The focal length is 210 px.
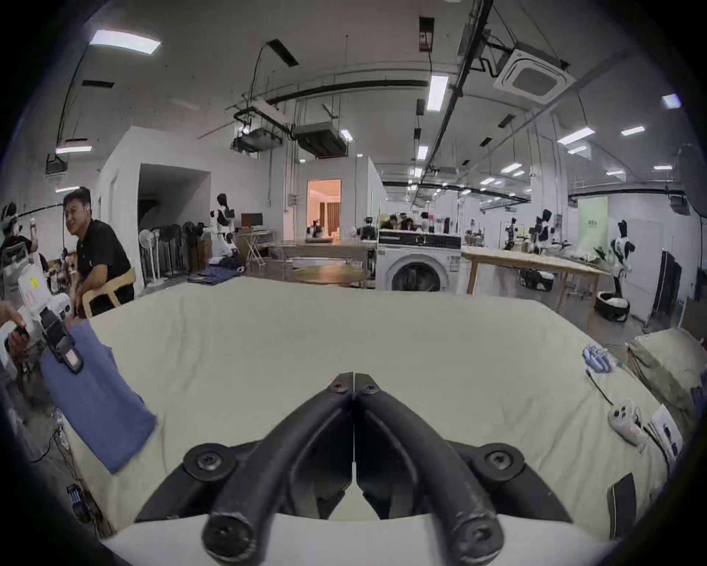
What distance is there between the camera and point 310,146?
4856 millimetres

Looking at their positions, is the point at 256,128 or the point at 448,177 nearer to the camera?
the point at 256,128

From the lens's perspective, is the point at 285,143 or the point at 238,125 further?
the point at 285,143

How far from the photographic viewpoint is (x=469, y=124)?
552.0cm

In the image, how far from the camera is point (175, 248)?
12.722ft

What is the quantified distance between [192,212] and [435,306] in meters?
5.908

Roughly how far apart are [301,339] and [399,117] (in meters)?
8.500

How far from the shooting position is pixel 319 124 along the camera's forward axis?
4275mm

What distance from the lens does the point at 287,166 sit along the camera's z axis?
5.551m

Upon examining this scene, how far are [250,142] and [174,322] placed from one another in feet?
20.012

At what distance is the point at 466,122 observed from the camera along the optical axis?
544.7 centimetres

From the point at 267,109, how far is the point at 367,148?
5.890 m

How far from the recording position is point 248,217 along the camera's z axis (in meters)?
4.885

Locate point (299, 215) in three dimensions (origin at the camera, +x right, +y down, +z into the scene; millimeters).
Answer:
(-1760, -2234, 6510)

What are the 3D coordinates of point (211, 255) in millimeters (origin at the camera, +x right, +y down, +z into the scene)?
(-3408, -671, 4278)

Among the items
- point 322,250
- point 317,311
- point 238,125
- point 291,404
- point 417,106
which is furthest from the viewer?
point 417,106

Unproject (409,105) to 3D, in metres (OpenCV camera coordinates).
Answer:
(1.869, -5.931, 5.208)

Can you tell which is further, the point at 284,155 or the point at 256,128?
the point at 284,155

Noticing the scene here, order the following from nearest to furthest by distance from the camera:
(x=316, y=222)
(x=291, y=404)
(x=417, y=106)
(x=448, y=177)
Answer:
(x=291, y=404), (x=316, y=222), (x=417, y=106), (x=448, y=177)

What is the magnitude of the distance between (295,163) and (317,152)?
3.385 feet

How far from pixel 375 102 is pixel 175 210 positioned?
7.014 m

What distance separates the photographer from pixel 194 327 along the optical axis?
523mm

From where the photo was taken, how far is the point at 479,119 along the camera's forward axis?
5.007 meters
